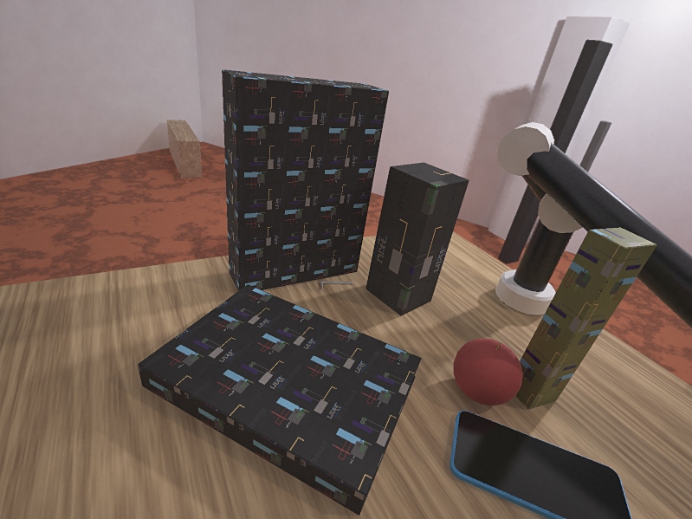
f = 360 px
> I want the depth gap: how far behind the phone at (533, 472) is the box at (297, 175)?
~12.8cm.
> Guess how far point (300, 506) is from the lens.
~29.2cm.
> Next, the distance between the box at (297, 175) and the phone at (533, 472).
~40.6cm.
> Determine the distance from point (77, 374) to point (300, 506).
~26.2cm.
